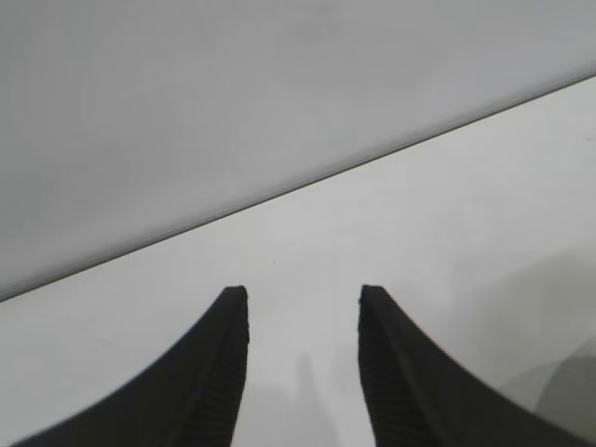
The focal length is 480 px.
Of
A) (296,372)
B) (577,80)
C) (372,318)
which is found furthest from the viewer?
(577,80)

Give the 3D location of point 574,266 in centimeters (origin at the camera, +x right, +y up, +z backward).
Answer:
(16.8, -3.4, -30.1)

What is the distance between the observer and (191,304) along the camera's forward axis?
29.5 cm

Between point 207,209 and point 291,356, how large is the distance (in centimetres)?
11.5

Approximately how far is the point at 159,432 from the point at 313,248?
25.0 cm

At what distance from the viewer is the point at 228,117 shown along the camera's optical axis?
0.875ft

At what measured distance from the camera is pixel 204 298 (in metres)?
0.297

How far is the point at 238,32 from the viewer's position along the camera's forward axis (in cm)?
22.3

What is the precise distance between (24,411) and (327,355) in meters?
0.171

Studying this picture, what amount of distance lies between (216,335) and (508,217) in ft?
0.896

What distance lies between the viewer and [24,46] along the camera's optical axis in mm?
188

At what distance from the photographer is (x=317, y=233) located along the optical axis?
12.44 inches

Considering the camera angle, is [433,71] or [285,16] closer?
[285,16]

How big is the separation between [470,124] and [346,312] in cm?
17.3

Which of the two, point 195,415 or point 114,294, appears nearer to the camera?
point 195,415

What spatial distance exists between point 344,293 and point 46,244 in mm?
183

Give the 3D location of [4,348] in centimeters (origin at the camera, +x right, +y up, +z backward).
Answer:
(-17.6, -8.1, -28.6)

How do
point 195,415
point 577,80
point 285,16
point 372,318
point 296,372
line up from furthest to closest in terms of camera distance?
point 577,80, point 296,372, point 285,16, point 372,318, point 195,415

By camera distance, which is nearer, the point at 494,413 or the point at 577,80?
the point at 494,413

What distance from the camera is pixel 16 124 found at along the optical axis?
0.704ft

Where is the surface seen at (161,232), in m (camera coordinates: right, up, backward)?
(-0.096, -0.014, -0.327)

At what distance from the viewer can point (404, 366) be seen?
84mm

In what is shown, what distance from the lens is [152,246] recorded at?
1.033 ft
